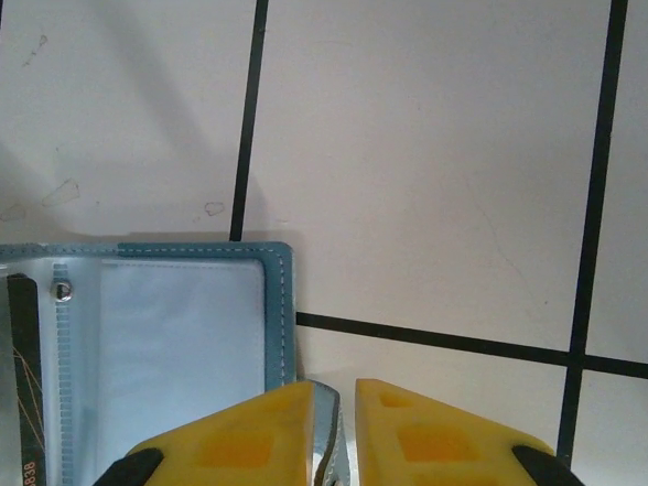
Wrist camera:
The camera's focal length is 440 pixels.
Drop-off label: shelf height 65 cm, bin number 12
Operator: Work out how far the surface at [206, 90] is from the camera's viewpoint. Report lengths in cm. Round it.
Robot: 14
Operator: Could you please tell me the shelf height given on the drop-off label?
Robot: 65 cm
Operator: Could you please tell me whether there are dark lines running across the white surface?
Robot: Yes, there are.
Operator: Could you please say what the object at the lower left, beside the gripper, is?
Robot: It is an open blue card holder with clear plastic sleeves.
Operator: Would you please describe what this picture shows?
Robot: A gripper with two yellow fingers is above a white tiled surface with dark lines, next to an open blue card holder with clear plastic sleeves.
